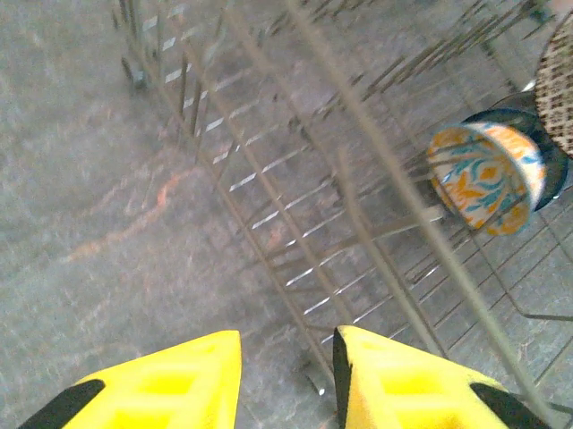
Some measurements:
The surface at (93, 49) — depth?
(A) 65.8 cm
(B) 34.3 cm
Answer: (B)
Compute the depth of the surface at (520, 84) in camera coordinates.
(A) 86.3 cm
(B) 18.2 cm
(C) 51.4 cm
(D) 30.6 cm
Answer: (C)
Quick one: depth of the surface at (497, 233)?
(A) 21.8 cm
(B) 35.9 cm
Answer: (B)
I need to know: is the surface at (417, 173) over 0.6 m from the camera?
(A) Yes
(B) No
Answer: (B)
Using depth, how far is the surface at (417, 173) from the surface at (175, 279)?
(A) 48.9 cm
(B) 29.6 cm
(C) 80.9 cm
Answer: (B)
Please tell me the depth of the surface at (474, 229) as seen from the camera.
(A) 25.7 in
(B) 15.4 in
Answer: (B)
